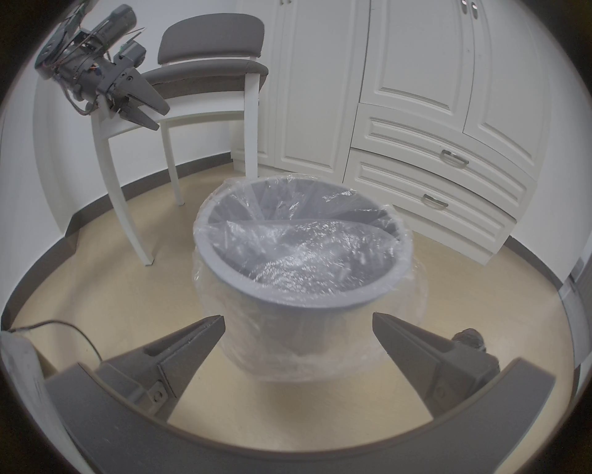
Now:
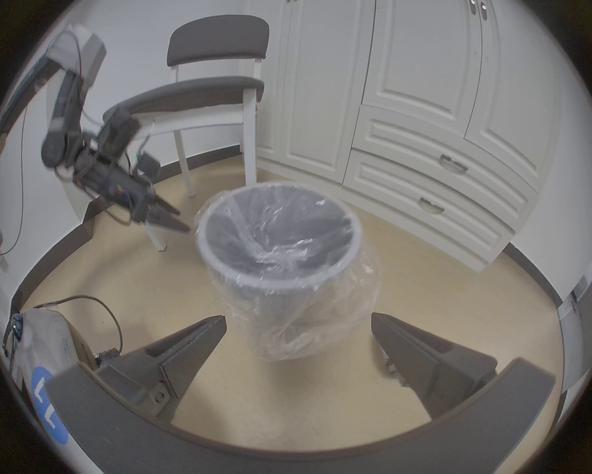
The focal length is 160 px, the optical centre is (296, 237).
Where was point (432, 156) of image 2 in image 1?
[433, 151]
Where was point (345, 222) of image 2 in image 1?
[382, 214]
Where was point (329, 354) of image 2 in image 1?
[360, 370]
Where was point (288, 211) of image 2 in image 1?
[304, 208]
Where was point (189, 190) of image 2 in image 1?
[178, 198]
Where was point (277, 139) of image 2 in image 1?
[271, 143]
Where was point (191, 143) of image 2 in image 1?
[180, 150]
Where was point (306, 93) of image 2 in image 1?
[301, 93]
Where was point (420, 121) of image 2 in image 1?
[419, 117]
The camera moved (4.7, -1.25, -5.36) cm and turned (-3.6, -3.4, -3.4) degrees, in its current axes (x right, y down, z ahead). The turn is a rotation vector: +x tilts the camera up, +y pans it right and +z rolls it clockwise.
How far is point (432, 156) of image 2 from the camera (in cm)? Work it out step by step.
Match in image 1: (433, 151)
Lens distortion: too large to triangulate
Estimated depth ≈ 42.6 cm
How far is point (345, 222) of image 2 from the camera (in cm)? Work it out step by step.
Match in image 1: (382, 214)
Lens distortion: too large to triangulate
Estimated depth ≈ 24.2 cm
